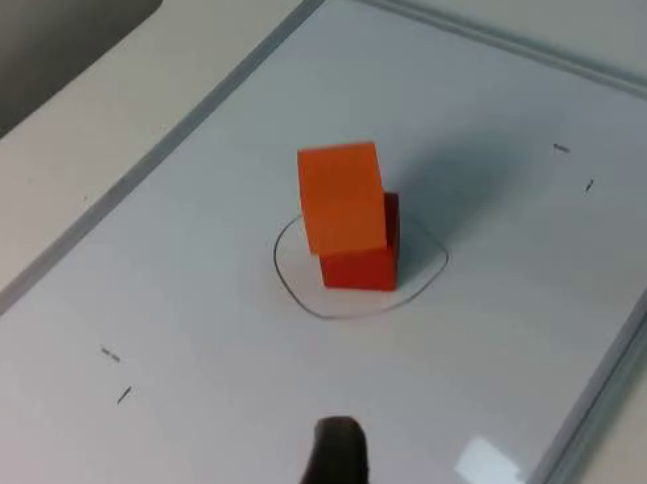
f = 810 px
Rotate the picture 90 degrees clockwise: which edge, bottom or top, is the whiteboard at (160, 367) now closer to?
top
Say someone nudges the whiteboard at (160, 367) straight away from the middle of the picture. Would it slide left or right?
left
